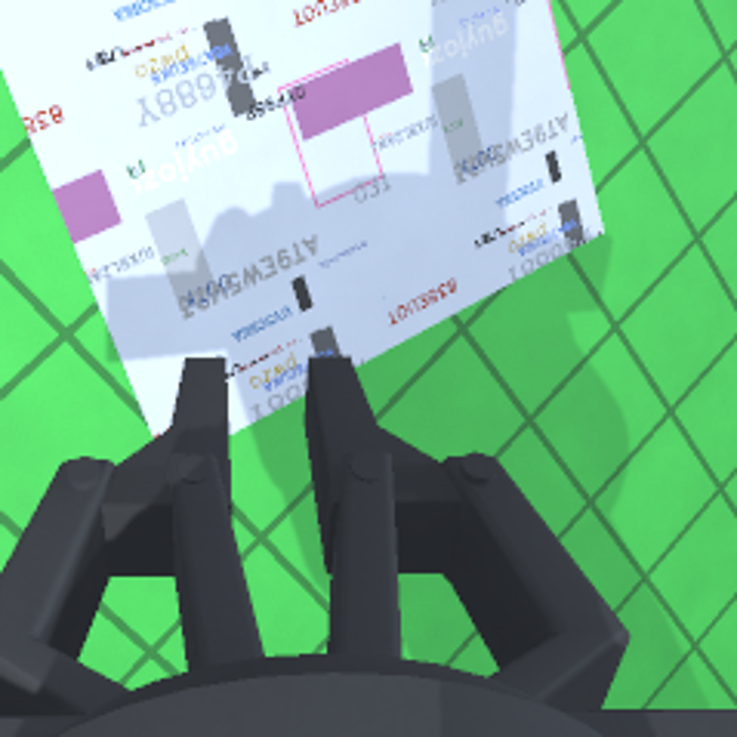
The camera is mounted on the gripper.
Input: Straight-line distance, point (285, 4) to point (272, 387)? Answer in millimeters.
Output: 140 mm
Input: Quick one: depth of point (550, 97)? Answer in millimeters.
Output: 355 mm
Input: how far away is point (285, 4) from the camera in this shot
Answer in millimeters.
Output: 285 mm
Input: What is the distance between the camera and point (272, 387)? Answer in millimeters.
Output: 330 mm
